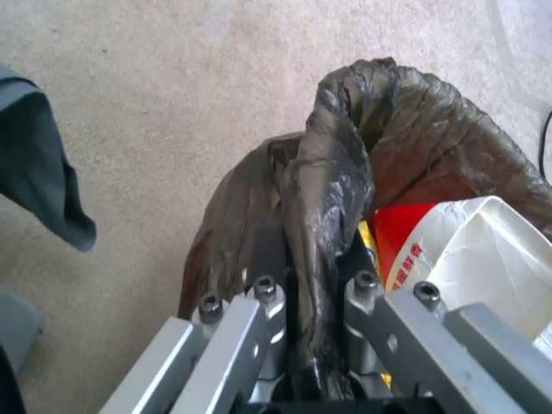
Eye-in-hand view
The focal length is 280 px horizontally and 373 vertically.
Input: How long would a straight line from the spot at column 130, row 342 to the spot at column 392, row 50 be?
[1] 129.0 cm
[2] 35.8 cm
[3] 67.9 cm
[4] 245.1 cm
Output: 3
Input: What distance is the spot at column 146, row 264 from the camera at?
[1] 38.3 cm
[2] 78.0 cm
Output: 1
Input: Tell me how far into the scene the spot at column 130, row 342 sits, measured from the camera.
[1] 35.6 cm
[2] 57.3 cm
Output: 1
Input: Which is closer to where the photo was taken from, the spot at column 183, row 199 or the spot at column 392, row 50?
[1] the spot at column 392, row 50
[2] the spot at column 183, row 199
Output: 2
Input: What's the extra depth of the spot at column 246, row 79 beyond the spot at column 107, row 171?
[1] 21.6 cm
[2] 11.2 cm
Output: 2
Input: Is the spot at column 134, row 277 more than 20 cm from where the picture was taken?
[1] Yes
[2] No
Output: 1
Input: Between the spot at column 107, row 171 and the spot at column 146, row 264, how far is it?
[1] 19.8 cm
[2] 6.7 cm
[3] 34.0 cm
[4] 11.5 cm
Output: 4
